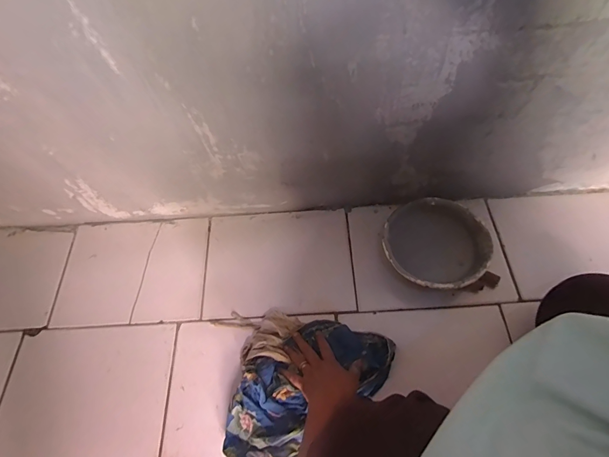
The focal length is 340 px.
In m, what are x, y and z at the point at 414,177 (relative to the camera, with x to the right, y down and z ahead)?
(0.232, -0.108, 0.716)

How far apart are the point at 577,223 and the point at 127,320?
97.4 centimetres

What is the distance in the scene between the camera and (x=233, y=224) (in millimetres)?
791

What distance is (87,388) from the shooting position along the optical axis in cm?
63.9

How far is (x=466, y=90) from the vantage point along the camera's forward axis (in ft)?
1.70

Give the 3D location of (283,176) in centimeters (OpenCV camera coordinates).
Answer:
(-4.3, -10.5, 68.6)

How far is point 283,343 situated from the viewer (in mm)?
639

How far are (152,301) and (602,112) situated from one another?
0.90 metres

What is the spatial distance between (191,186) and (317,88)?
1.131 ft

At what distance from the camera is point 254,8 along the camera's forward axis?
403 mm

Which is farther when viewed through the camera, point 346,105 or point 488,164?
point 488,164

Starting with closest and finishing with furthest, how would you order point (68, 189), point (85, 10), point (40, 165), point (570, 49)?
point (85, 10), point (570, 49), point (40, 165), point (68, 189)

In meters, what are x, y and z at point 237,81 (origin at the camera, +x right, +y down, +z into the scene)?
(-0.097, -0.214, 0.491)

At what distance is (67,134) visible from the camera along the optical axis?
0.57m

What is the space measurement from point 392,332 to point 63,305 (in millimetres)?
685

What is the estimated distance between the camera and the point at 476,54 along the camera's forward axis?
46.7 cm

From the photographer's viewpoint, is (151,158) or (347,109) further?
(151,158)

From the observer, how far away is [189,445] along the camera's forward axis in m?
0.58

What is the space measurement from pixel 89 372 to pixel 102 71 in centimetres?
54.3

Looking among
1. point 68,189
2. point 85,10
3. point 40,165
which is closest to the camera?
point 85,10

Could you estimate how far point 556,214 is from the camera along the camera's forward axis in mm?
742

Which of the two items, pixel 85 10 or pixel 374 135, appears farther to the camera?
pixel 374 135

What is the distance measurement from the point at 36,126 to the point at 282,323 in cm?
53.9
